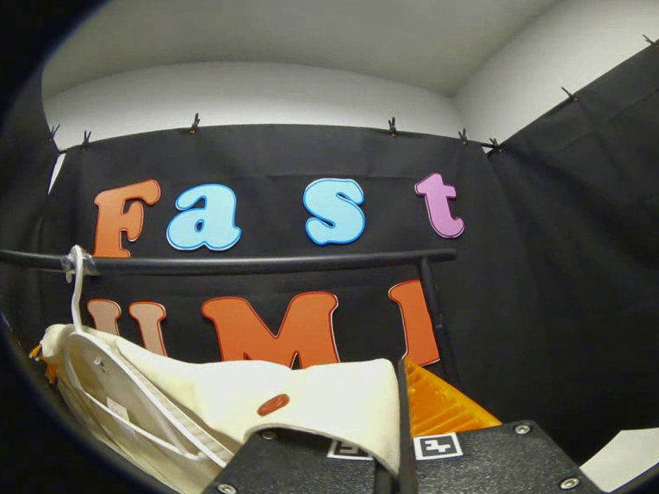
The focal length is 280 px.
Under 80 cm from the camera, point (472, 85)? No
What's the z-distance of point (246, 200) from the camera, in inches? 34.1 in
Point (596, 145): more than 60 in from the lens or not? No
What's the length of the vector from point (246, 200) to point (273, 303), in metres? 0.379 m
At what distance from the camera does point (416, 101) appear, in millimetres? 2053 mm
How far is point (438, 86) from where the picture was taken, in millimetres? 2002 mm
